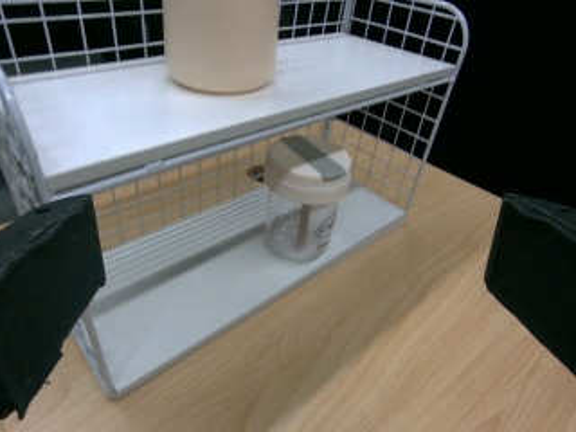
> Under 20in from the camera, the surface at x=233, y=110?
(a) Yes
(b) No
a
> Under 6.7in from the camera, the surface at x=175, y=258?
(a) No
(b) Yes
a
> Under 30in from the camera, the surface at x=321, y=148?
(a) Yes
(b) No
a
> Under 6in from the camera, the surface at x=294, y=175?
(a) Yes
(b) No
b
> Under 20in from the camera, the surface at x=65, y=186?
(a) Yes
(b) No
a
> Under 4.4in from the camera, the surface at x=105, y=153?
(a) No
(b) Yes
a
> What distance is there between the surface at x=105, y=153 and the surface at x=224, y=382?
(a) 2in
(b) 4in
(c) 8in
c
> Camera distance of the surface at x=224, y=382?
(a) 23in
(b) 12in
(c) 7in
b
